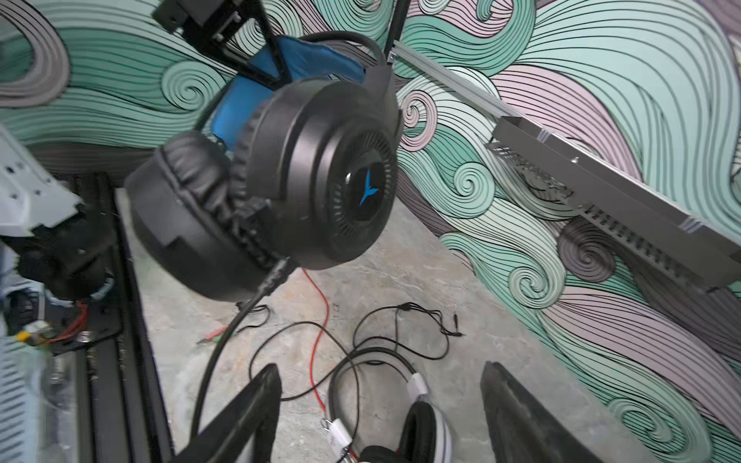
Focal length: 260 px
From the tips of the fingers, how far forward along the approach axis is the black headset @ (299, 201)? -> 0.046 m
how to center the jaws on the black headset @ (299, 201)? left or right, up or down, how much -> 0.034 m to the left, then 0.046 m up
